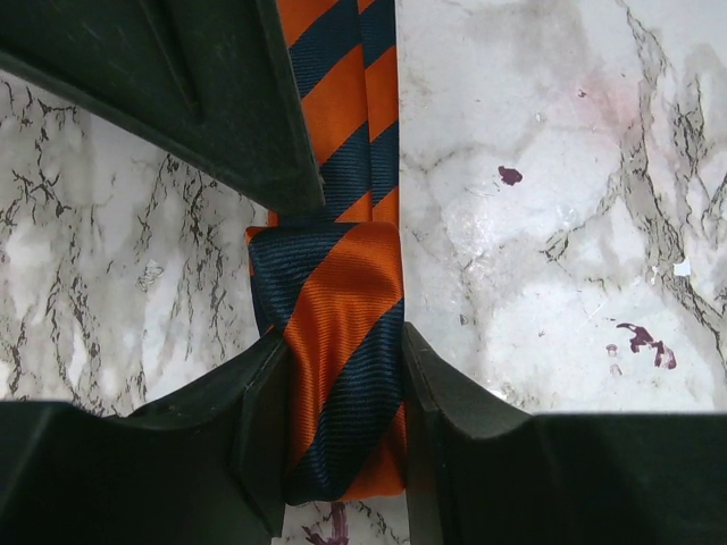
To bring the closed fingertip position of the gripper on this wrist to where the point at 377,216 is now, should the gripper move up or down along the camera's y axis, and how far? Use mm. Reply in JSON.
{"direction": "up", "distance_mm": 41}

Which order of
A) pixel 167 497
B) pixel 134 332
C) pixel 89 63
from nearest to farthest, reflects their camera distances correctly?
pixel 167 497, pixel 89 63, pixel 134 332

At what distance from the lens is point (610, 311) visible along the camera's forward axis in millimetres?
168

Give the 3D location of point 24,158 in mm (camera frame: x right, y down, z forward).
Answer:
(-130, -45, 167)

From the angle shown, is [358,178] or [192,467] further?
[358,178]

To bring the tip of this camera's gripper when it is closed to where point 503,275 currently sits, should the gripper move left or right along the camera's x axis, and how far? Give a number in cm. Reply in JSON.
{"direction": "right", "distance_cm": 5.8}

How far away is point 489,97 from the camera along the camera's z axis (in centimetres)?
18.1

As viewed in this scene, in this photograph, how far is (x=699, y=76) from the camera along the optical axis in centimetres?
18.8

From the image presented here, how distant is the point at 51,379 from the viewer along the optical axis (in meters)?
0.153

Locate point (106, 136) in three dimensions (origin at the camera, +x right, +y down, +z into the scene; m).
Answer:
(-0.100, -0.054, 0.170)

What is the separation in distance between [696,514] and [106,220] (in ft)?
0.601

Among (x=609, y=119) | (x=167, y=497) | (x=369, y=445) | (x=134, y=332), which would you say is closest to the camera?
(x=167, y=497)

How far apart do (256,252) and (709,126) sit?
0.629 ft

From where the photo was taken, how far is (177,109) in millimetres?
98

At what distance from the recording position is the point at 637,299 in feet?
0.554

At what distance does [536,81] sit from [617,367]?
0.119 meters

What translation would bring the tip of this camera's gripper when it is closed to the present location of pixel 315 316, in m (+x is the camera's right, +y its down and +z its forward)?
(-0.009, -0.008, -0.020)

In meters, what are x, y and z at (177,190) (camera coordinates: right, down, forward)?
(-0.071, -0.033, 0.167)

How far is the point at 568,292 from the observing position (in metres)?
0.168

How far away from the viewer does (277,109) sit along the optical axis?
0.102 m

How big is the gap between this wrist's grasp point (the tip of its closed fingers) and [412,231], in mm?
48

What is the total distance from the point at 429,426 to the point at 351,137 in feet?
0.393

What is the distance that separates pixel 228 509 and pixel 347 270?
7.5 centimetres

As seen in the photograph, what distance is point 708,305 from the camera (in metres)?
0.170

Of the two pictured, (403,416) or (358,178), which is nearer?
(403,416)

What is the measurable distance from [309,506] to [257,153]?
11.6 cm

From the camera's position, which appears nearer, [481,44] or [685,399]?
[685,399]
